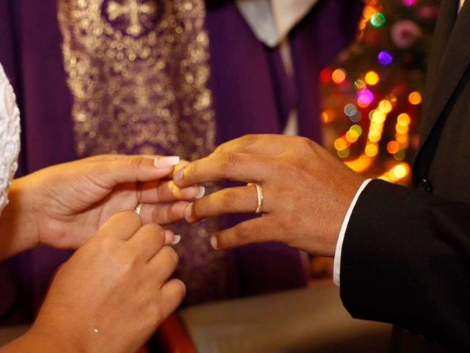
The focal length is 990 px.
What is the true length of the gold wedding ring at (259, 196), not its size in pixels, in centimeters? It measures roughly 2.2cm.
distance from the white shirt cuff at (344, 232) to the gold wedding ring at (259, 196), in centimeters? approx 6.7cm
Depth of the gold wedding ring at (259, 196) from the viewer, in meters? Around 0.730m.
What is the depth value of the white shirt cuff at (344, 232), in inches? 28.1in.
